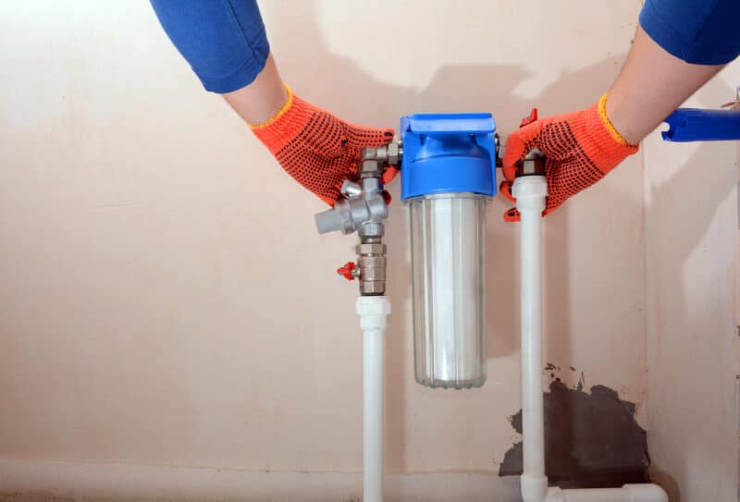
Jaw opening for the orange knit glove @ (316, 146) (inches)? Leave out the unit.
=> 3.7
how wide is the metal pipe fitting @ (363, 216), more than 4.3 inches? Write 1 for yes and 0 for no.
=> 0
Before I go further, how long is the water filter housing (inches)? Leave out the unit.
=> 13.2
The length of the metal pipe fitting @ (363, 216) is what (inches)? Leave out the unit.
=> 7.3
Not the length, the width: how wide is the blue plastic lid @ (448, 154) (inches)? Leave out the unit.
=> 4.4
